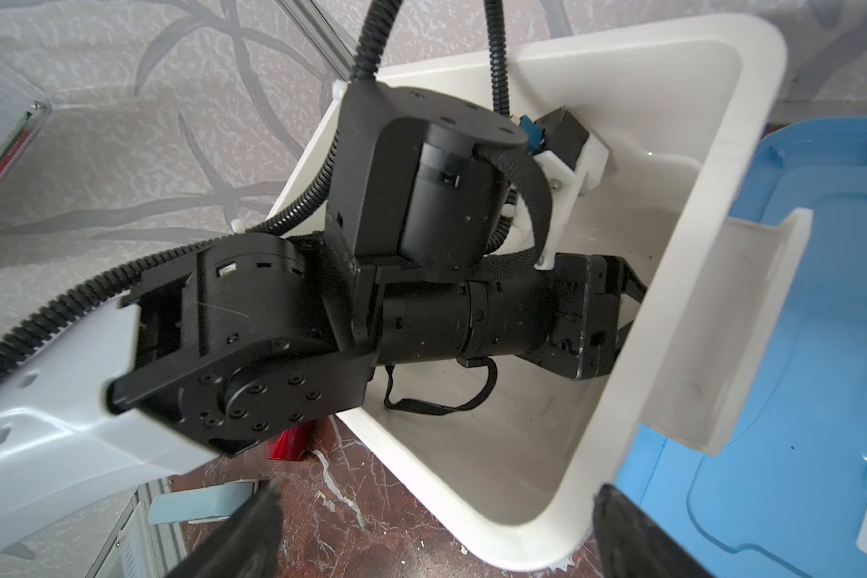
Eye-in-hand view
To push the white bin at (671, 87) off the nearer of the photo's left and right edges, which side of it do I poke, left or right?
left
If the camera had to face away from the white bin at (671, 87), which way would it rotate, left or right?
left
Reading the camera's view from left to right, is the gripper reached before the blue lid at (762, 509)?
yes
